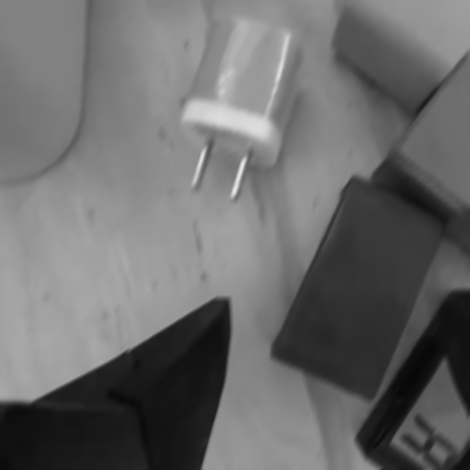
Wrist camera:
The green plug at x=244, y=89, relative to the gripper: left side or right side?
Left, judging by the image.

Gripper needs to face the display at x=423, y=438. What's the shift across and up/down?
Move 29 millimeters right and 46 millimeters down to align with the display at x=423, y=438.

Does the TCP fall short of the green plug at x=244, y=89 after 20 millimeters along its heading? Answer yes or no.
yes

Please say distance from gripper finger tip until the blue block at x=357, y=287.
Roughly 23 millimeters.

